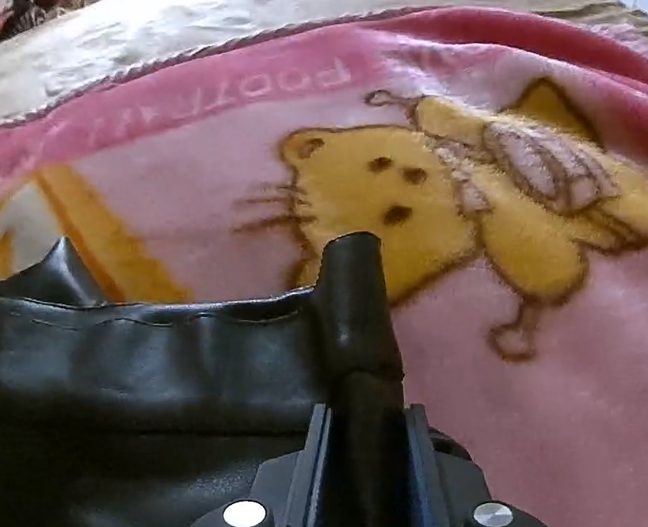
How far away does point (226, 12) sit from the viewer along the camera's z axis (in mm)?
670

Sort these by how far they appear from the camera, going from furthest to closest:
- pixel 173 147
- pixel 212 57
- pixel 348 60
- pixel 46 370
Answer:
1. pixel 212 57
2. pixel 348 60
3. pixel 173 147
4. pixel 46 370

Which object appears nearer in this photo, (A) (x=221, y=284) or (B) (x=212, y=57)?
(A) (x=221, y=284)

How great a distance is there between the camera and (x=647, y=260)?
0.168 m

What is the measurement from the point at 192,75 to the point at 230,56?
0.149 ft

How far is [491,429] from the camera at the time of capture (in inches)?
5.38

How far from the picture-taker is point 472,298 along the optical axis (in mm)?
176

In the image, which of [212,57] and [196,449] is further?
[212,57]

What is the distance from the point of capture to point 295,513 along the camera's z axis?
71 mm

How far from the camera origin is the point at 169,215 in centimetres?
25.4

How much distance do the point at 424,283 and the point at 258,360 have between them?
0.075m

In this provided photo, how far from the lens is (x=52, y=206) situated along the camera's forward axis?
0.296 meters

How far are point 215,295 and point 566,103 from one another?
0.235 metres

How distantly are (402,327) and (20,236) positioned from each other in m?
0.256

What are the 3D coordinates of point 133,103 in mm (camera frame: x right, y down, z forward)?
(-172, -145, 398)

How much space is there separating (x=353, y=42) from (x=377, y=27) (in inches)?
1.89

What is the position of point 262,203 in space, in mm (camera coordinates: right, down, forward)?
(-31, -30, 243)

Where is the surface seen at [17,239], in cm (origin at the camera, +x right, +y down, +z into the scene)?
(-20.3, -1.9, 27.6)

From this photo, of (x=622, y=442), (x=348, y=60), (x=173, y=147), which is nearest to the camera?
(x=622, y=442)

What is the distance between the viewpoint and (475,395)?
0.146 m

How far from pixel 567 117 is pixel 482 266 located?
146 millimetres

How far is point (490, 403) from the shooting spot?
0.469ft

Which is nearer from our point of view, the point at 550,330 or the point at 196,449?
the point at 196,449
